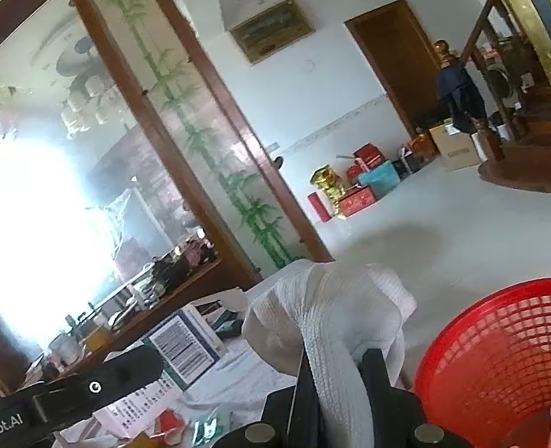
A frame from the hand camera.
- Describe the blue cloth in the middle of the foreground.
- The cloth in the middle of the foreground is white, not blue.
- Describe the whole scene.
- The view is tilted and shows an indoor room with pale walls, dark wooden posts and hanging greenery. A black gripper is in the foreground near a crumpled white cloth, with a red mesh container to the right. Colorful items sit against the wall in the background, and part of a staircase is visible at the upper right.
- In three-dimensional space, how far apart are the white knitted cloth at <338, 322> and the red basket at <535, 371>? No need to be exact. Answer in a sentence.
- Taking depth into account, the white knitted cloth at <338, 322> and the red basket at <535, 371> are 0.4 metres apart.
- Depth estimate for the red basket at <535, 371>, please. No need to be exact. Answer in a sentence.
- The red basket at <535, 371> has a depth from the camera of 0.3 metres.
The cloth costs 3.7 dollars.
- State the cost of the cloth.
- 3.7 dollars
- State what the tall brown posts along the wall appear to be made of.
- Wood
